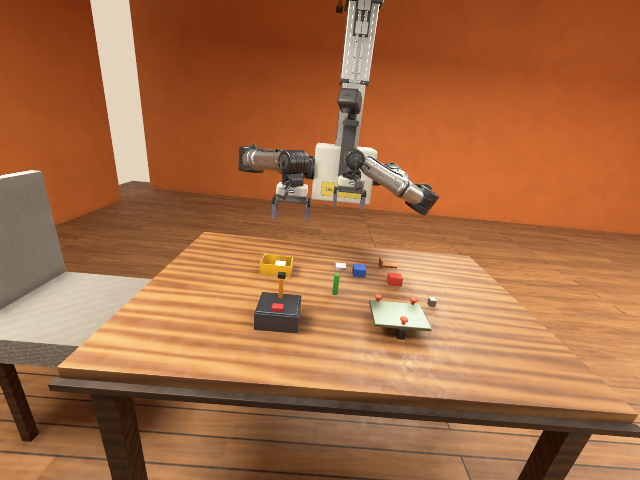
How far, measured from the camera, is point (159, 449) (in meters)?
1.214

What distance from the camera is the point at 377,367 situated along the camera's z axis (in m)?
0.739

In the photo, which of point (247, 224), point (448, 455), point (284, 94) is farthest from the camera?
point (284, 94)

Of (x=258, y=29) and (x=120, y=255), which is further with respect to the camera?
(x=258, y=29)

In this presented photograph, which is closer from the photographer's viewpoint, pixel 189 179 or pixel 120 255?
pixel 120 255

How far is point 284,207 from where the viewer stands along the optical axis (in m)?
4.629

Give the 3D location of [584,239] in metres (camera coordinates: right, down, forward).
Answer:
(3.982, -0.008, 4.530)

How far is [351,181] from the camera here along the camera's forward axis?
1.111 m

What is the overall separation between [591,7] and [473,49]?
1.526 meters

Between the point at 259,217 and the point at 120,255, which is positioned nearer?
the point at 120,255

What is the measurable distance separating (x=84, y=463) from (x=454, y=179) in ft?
16.697

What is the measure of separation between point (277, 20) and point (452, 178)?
341.4 cm

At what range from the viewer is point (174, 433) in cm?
127.9

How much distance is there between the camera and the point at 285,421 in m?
1.376

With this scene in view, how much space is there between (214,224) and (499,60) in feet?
14.639

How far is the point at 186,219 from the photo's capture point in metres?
3.730

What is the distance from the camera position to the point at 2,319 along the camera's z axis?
1041 millimetres

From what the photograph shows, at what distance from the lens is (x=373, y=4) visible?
4.106 ft

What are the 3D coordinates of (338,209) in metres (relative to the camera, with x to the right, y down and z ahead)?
(0.296, -0.488, 4.810)

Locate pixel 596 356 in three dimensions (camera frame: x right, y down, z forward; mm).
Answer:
(1848, 779, 2011)

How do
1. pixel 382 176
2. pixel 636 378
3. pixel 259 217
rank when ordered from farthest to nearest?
pixel 259 217, pixel 636 378, pixel 382 176

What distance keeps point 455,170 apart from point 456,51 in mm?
1638

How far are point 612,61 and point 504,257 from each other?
10.961 ft
